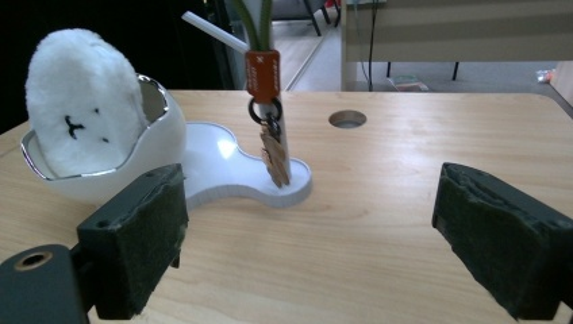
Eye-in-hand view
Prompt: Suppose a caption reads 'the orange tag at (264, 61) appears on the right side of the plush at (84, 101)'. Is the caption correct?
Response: yes

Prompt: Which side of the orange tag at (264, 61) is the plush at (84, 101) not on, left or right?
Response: right

